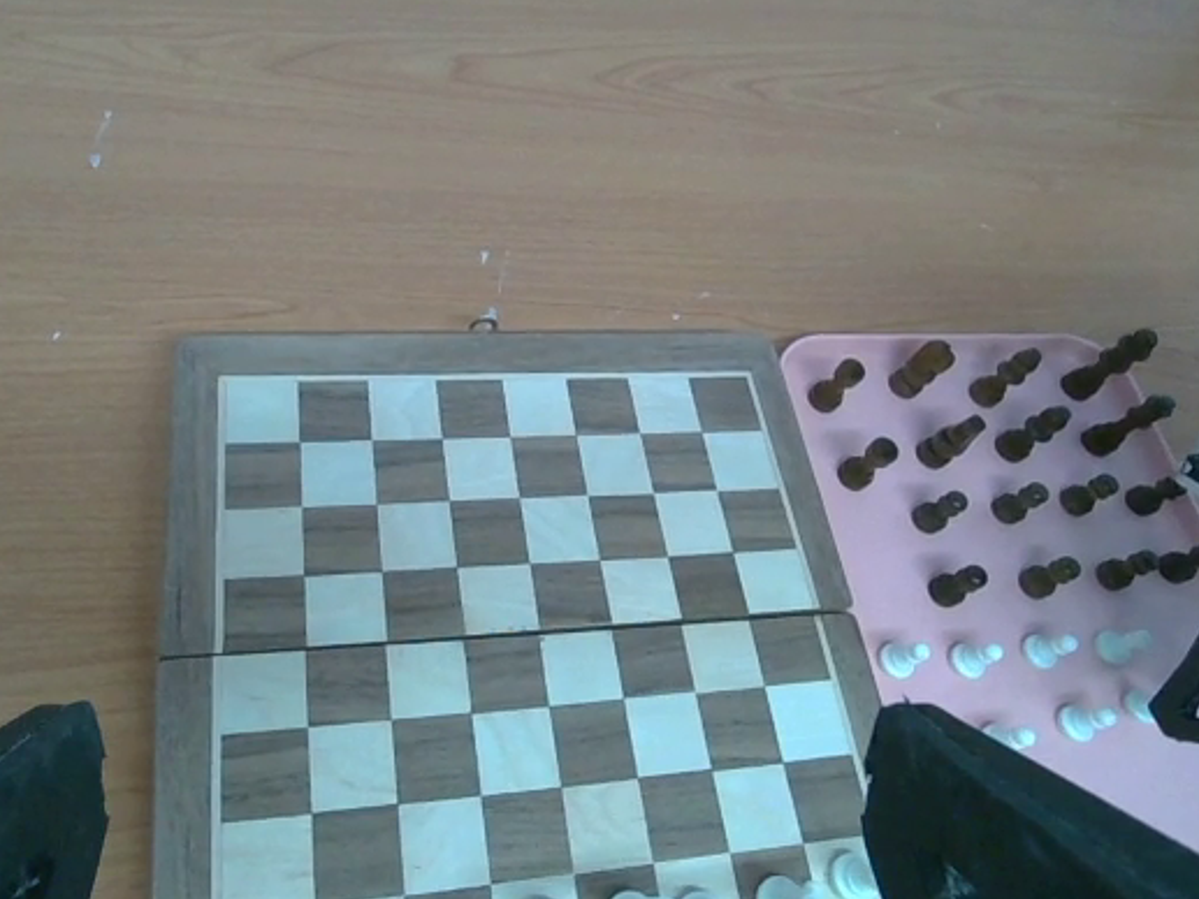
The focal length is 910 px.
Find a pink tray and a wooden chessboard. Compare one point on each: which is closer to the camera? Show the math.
Pink tray: pixel (1172, 784), depth ~ 40.6 cm
Wooden chessboard: pixel (471, 680), depth ~ 35.0 cm
Depths: 35.0 < 40.6
Answer: wooden chessboard
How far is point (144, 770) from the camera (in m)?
0.337
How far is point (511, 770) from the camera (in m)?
0.337
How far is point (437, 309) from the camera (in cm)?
45.8
